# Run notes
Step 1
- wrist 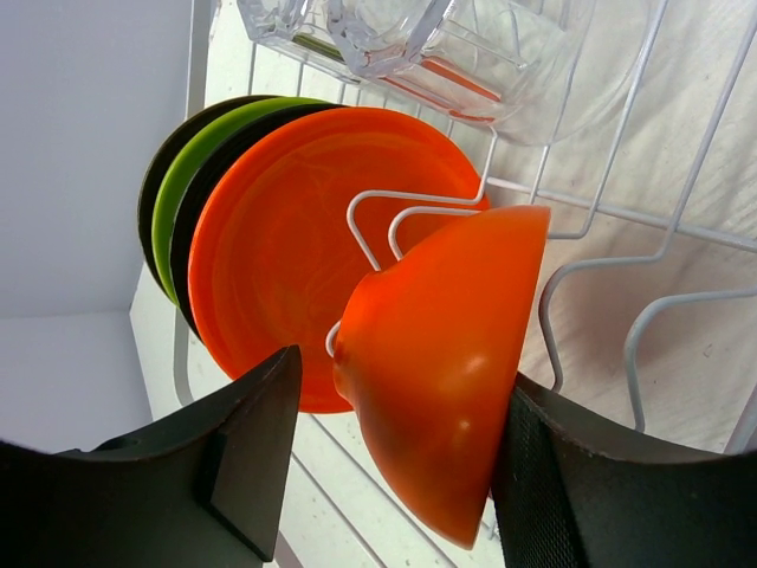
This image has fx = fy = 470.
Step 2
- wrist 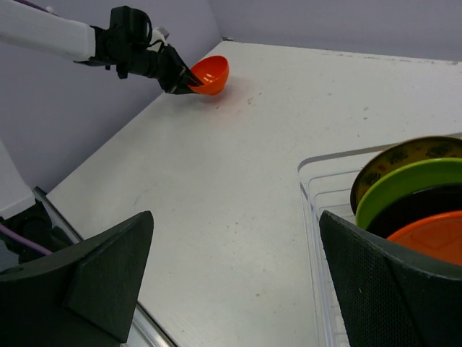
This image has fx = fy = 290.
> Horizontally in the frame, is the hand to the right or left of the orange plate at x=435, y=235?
left
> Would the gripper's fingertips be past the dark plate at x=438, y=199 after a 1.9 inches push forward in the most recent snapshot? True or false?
false
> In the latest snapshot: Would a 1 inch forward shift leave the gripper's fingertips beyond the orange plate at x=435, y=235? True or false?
false
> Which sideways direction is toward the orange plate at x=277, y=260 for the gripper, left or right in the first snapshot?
left
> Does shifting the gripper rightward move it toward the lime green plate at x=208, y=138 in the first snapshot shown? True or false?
false
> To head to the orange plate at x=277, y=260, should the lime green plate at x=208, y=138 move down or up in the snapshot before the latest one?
down
